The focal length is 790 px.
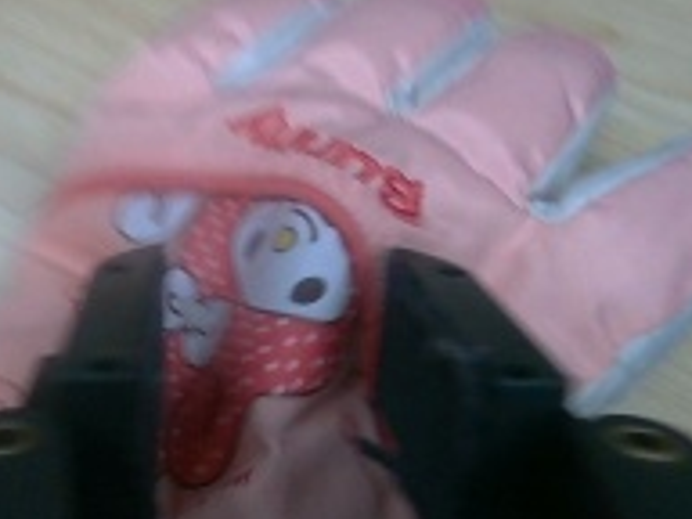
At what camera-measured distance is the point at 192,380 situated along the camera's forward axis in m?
0.104

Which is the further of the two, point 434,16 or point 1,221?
point 434,16

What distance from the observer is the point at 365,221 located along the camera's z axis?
0.122 meters

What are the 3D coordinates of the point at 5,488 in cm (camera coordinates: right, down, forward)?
(-2.7, 1.8, 5.8)

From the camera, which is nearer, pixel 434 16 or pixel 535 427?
pixel 535 427

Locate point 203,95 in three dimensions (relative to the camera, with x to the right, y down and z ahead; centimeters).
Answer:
(-2.6, -3.0, 14.2)

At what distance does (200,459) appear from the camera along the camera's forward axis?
0.098 meters

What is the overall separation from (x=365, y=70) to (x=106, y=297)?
0.081 m

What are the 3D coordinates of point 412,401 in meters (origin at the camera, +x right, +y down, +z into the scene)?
(0.007, 0.016, 0.091)

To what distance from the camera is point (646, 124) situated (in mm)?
208

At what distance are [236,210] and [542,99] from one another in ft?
0.240

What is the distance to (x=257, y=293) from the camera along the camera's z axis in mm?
112

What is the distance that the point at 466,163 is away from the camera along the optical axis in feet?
0.470

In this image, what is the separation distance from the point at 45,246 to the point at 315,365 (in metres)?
0.053

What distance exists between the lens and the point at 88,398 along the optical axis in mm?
70

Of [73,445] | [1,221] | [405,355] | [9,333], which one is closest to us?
[73,445]

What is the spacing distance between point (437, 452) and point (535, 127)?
3.48 inches

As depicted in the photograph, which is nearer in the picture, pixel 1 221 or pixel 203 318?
pixel 203 318

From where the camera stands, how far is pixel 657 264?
142 mm

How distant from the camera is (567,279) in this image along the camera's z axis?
0.445 ft

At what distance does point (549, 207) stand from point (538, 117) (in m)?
0.023

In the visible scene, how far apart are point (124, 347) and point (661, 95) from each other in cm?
17.6

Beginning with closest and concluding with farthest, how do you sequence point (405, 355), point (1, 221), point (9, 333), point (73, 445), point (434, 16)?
point (73, 445), point (405, 355), point (9, 333), point (1, 221), point (434, 16)
